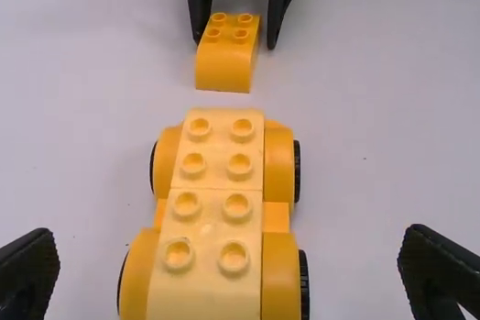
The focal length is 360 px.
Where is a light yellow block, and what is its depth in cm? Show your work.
Location: (204, 292)
Edges: (155, 260), (261, 262)
Size in the image = sqrt((261 - 155)^2 + (262 - 260)^2) = 106 px
Actual size: about 3.2 cm
Distance = focal length * actual size / size in the image = 360 * 3.2 / 106 = 10.9 cm
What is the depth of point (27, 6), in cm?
29.5
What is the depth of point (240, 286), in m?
0.10
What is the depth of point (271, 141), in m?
0.14
